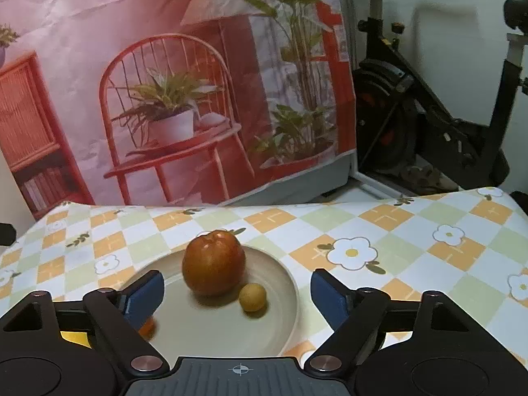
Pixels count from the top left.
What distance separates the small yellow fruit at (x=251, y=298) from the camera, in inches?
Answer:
The depth is 10.5 in.
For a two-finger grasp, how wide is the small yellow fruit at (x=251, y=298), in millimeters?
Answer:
About 26 mm, judging by the image.
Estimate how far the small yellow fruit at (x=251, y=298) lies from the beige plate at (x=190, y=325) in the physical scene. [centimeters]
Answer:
Estimated: 6.7 cm.
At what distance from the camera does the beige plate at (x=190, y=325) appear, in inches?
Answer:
I'd say 10.9 in.
